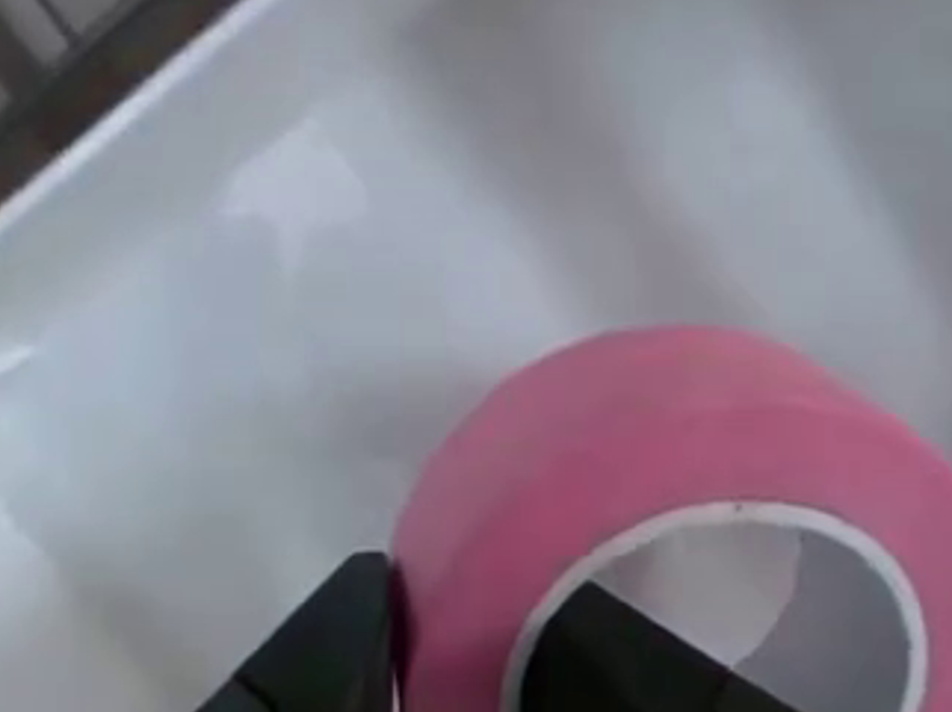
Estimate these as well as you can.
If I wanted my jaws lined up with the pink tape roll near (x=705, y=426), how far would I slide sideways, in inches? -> Probably 0.8 inches to the right.
